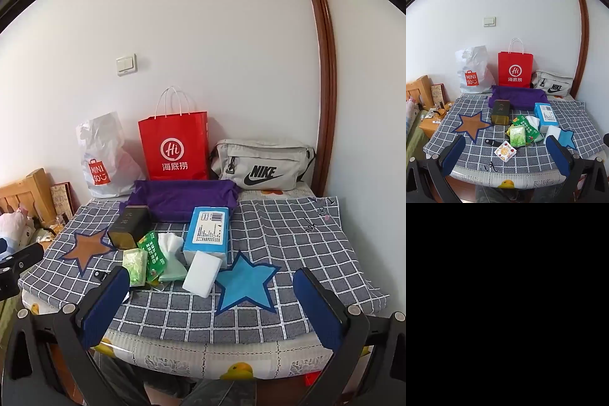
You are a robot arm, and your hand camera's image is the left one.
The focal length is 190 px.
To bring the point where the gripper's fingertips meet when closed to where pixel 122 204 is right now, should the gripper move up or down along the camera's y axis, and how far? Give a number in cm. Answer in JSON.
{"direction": "up", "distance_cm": 4.0}

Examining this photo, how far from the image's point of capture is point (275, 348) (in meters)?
0.236

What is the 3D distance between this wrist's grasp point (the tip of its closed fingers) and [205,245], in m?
0.267

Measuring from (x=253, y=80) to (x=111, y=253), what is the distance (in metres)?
0.757

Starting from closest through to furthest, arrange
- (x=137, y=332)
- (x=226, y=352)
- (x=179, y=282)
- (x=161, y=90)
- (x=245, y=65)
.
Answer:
(x=226, y=352) < (x=137, y=332) < (x=179, y=282) < (x=245, y=65) < (x=161, y=90)

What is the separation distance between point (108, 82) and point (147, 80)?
18.6cm

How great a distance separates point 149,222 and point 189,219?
0.114m

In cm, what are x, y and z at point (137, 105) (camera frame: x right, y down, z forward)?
(-27.0, -40.3, 68.9)

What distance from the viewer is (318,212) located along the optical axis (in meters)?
0.539

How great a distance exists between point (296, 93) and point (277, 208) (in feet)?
1.585

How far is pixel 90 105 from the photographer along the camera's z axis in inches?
26.86

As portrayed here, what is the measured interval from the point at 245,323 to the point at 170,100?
758 millimetres

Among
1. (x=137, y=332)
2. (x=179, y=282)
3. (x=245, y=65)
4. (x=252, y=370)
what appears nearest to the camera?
(x=252, y=370)

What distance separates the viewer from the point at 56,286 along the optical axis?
348 mm

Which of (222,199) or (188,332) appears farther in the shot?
(222,199)

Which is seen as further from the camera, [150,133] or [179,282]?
[150,133]

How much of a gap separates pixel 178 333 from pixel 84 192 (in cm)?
93.6

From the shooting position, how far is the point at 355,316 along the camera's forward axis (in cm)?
5.1

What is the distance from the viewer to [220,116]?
700mm

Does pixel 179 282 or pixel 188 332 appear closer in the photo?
pixel 188 332

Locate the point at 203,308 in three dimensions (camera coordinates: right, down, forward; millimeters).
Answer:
(-1, 196, 322)

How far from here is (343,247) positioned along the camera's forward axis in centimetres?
39.2

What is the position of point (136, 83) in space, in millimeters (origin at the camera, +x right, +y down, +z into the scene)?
(-272, -485, 641)

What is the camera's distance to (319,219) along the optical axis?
0.513 meters

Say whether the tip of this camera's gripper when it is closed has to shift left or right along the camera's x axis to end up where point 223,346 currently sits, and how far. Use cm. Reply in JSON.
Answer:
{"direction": "right", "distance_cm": 2.5}

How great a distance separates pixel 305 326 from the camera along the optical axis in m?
0.254

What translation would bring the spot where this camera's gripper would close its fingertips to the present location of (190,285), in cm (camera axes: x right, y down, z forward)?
(-3.0, 10.8, 20.5)
